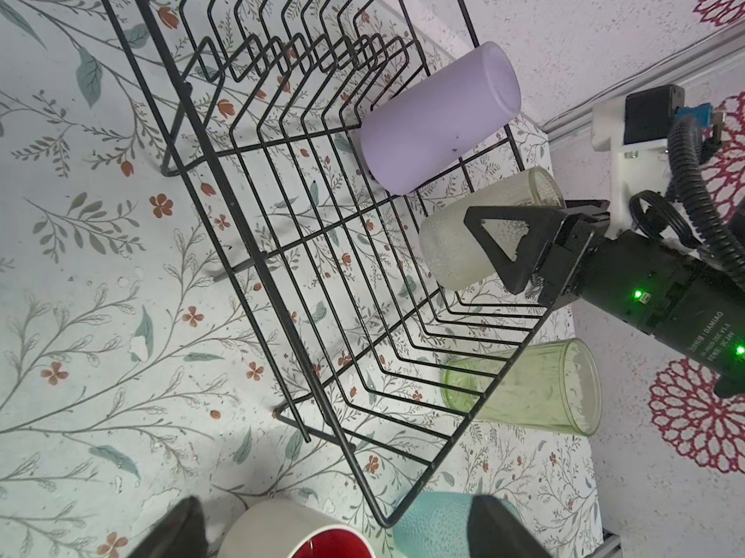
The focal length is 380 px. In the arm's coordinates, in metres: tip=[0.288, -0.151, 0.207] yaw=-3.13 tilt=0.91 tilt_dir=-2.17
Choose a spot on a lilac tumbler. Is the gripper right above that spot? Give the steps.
Lilac tumbler: at (438, 119)
Spot straight below the gripper: (151, 445)
Error right in the picture ≈ 0.177 m
Error up in the picture ≈ 0.247 m
Picture right, in the arm's axes = (cos(yaw), sin(yaw)) = (cos(-3.13), sin(-3.13)) = (-1.000, -0.012)
Picture up, in the arm's axes = (-sin(yaw), cos(yaw)) = (0.012, -1.000)
Move = error right × picture right + error up × picture up = 0.177 × (-1.000, -0.012) + 0.247 × (0.012, -1.000) = (-0.174, -0.249) m
Goal = tip + move = (0.288, -0.151) + (-0.174, -0.249) = (0.114, -0.400) m
Length of the move = √((-0.174)² + (-0.249)²) = 0.304 m
Lined up (within 0.02 m)? 0.304 ≥ 0.02, so no
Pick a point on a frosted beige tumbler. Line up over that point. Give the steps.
Frosted beige tumbler: at (449, 250)
Spot straight below the gripper: (151, 445)
Error right in the picture ≈ 0.232 m
Error up in the picture ≈ 0.158 m
Picture right, in the arm's axes = (cos(yaw), sin(yaw)) = (cos(-3.13), sin(-3.13)) = (-1.000, -0.012)
Picture up, in the arm's axes = (-sin(yaw), cos(yaw)) = (0.012, -1.000)
Move = error right × picture right + error up × picture up = 0.232 × (-1.000, -0.012) + 0.158 × (0.012, -1.000) = (-0.230, -0.161) m
Goal = tip + move = (0.288, -0.151) + (-0.230, -0.161) = (0.058, -0.312) m
Length of the move = √((-0.230)² + (-0.161)²) = 0.281 m
Lined up already (within 0.02 m)? 0.281 ≥ 0.02, so no
